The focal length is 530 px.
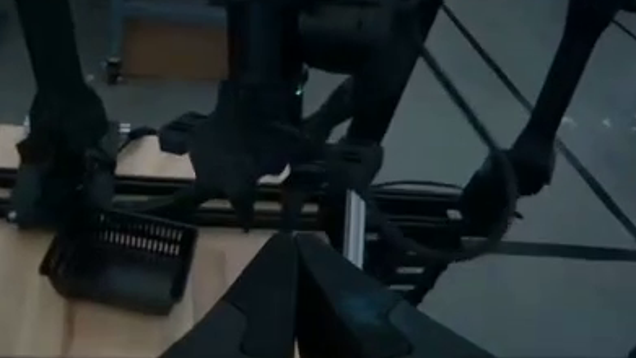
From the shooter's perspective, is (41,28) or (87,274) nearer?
(41,28)

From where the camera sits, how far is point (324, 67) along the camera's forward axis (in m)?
0.376

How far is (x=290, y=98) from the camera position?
0.394 m

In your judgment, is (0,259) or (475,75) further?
(475,75)

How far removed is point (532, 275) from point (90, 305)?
193.2cm

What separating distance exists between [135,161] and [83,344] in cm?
30.2

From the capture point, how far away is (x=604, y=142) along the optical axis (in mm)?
3197

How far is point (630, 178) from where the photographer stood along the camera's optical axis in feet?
9.718

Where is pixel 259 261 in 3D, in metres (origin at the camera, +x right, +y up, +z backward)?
(-0.010, -0.014, -0.091)

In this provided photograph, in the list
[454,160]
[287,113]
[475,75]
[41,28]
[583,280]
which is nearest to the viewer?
[287,113]

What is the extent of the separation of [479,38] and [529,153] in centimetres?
330.9

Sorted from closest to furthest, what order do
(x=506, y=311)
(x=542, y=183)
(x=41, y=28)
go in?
(x=41, y=28), (x=542, y=183), (x=506, y=311)

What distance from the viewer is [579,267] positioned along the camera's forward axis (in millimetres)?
2277

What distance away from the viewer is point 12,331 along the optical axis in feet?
1.711

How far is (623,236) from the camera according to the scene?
2.535 m

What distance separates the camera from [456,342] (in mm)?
67

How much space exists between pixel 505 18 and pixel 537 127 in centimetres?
386.7

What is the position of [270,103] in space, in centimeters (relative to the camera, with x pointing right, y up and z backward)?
(-3.6, 5.6, -38.6)

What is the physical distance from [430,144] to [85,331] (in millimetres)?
2283

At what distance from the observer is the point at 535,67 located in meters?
3.717

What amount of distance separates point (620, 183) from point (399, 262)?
2499mm

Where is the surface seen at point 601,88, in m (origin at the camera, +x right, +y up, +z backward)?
(1.887, 0.611, -3.795)

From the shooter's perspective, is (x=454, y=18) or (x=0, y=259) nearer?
(x=0, y=259)
